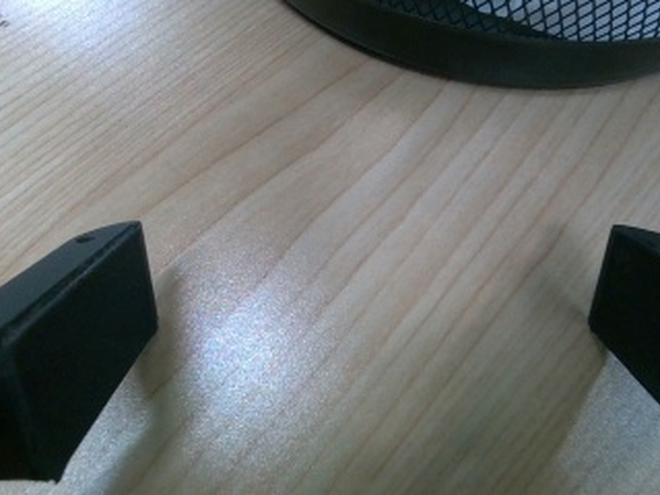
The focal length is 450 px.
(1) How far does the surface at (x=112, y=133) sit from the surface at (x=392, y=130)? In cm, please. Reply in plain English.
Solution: The distance separating the surface at (x=392, y=130) and the surface at (x=112, y=133) is roughly 8.8 cm.
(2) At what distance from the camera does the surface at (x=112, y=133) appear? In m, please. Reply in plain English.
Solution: The distance from the camera to the surface at (x=112, y=133) is 0.142 m.
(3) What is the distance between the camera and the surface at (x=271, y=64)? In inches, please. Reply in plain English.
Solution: Measured from the camera, the surface at (x=271, y=64) is 6.0 in away.
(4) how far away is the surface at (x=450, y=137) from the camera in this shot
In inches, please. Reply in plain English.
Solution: Measured from the camera, the surface at (x=450, y=137) is 5.6 in away.
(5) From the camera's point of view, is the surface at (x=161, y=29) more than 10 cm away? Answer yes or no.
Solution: Yes.
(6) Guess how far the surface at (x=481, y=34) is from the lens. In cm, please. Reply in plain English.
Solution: The surface at (x=481, y=34) sits 13.1 cm from the camera.
